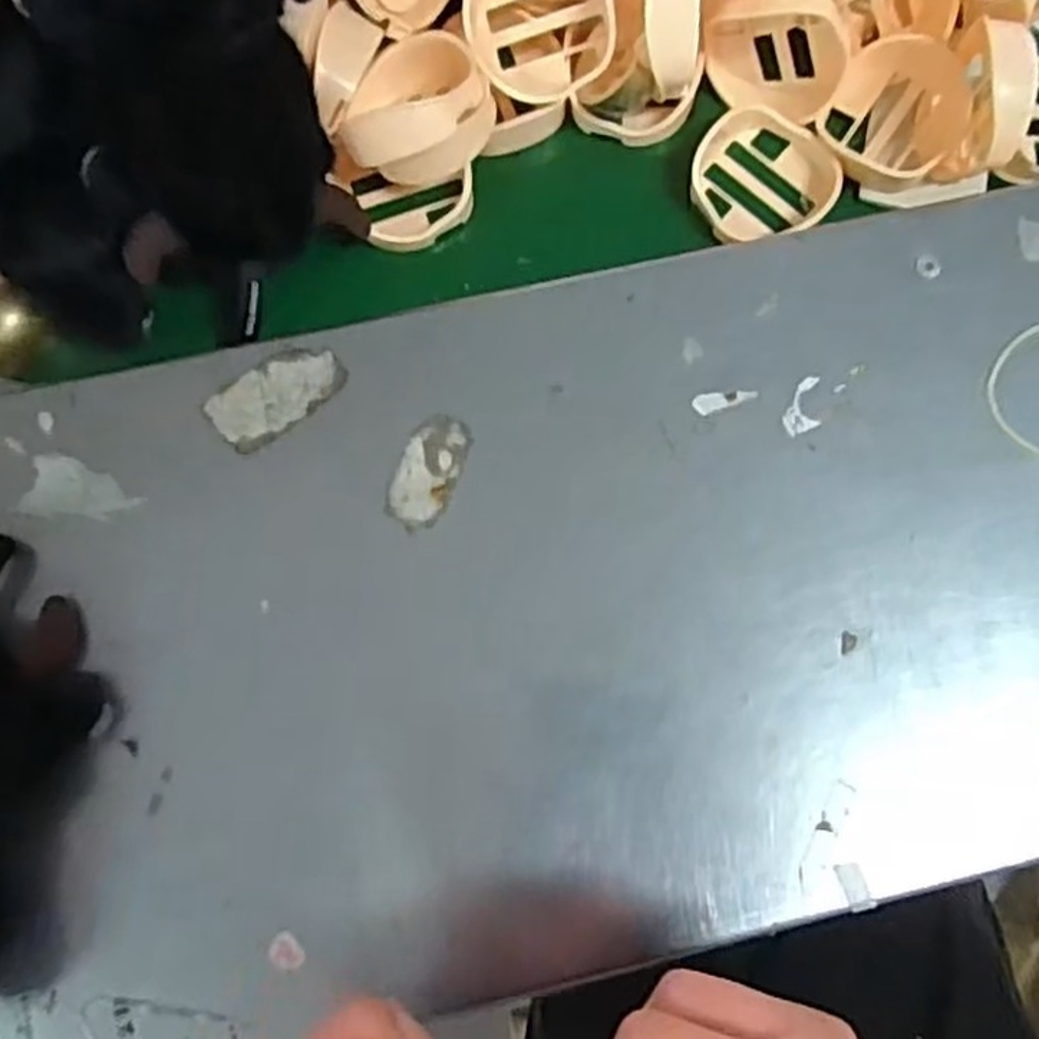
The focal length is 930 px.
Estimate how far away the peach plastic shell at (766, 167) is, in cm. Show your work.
Edge pixels: (689, 177), (843, 176)
Real size: about 6.3 cm
Apparent size = sqrt((843 - 689)^2 + (177 - 176)^2) = 154 px
Distance = focal length * real size / apparent size = 930 * 6.3 / 154 = 38.0 cm
